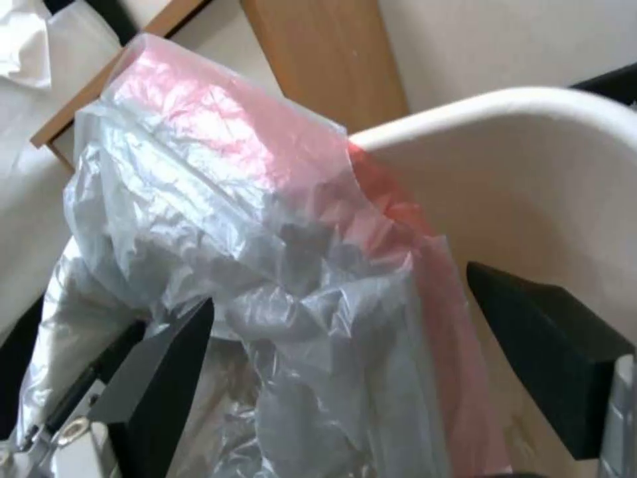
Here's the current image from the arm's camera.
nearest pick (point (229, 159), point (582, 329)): Point (582, 329).
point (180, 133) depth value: 4.4 inches.
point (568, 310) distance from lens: 3.4 inches.
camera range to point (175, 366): 3.7 inches.
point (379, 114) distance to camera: 18.5 inches.
